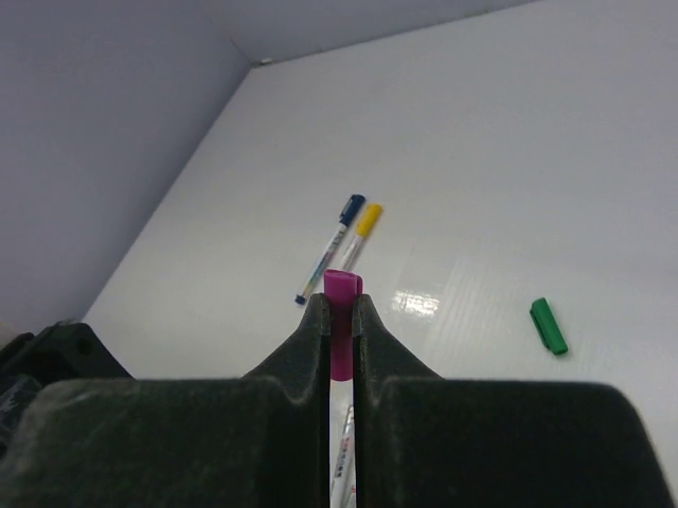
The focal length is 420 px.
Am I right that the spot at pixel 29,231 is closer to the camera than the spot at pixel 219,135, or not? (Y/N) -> Y
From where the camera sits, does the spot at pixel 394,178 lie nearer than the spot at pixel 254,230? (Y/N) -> Y
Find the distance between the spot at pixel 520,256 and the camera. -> 34.2 cm
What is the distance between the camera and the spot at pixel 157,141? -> 76.4 cm
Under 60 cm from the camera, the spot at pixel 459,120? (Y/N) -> Y
